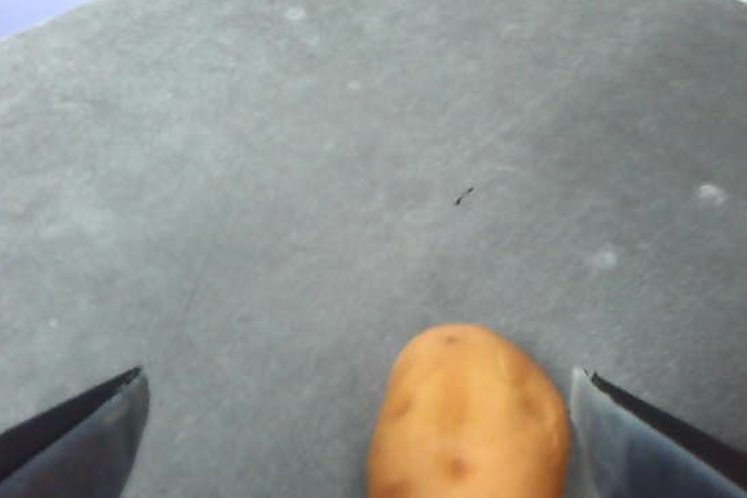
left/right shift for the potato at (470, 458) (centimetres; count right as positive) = 2.9
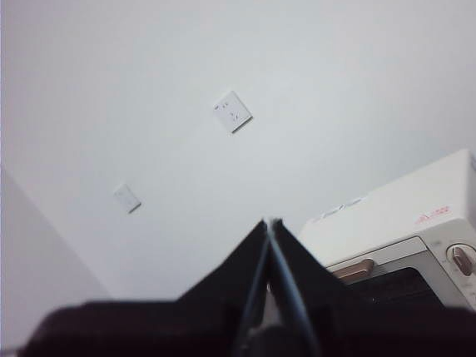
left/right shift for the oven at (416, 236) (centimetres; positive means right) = 18.8
